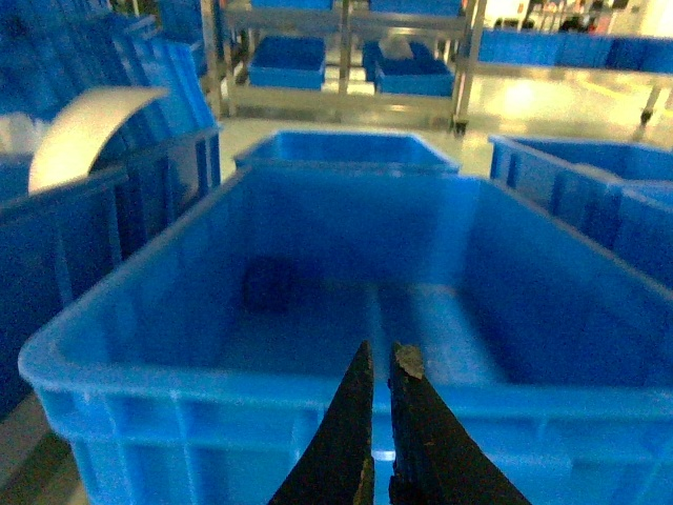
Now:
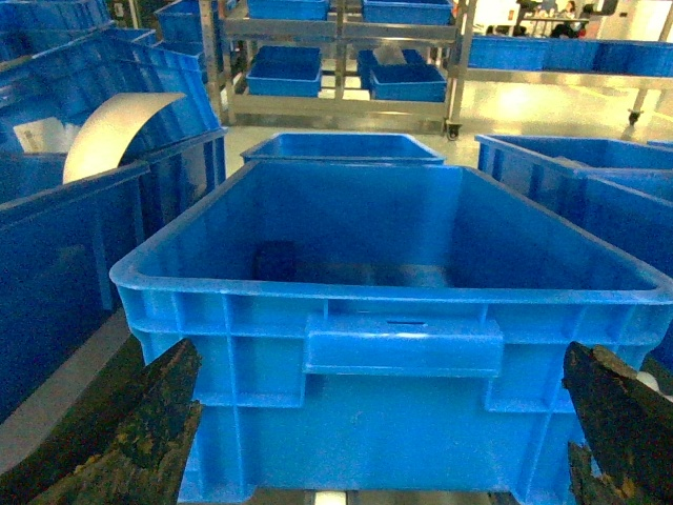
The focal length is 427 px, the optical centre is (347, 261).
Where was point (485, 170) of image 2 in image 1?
[499, 177]
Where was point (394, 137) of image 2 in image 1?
[402, 138]
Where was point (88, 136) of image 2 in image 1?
[57, 137]
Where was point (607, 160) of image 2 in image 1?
[630, 168]
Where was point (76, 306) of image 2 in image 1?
hidden
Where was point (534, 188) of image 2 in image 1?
[557, 201]
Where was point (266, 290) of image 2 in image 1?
[236, 392]
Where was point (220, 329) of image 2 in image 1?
[174, 435]
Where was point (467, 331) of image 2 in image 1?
[520, 452]
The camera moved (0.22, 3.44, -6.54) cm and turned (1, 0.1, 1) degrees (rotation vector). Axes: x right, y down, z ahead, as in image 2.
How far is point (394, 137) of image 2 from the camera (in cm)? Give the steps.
Match in image 1: (402, 138)
Lens distortion: small
Without the rotation = (402, 138) rotated by (-1, -0.1, -1) degrees = (399, 145)
Shift in y = 145 - 137 = 8 px, too small to triangulate
Depth by eye ≈ 102.4 cm
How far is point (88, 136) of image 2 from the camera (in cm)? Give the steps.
Match in image 1: (57, 137)
Lens distortion: small
Without the rotation = (57, 137) rotated by (-1, -0.1, -1) degrees = (55, 150)
Shift in x = 55 - 88 = -33 px
Pixels from centre = 55 - 347 = -292 px
Depth = (focal length · move right - pixels from centre · move ahead) / shift = (427 · 0.22 - (-292) · (-6.54)) / (-33) = (93.94 - 1909.68) / (-33) = -1815.74 / (-33) = 55.0 cm
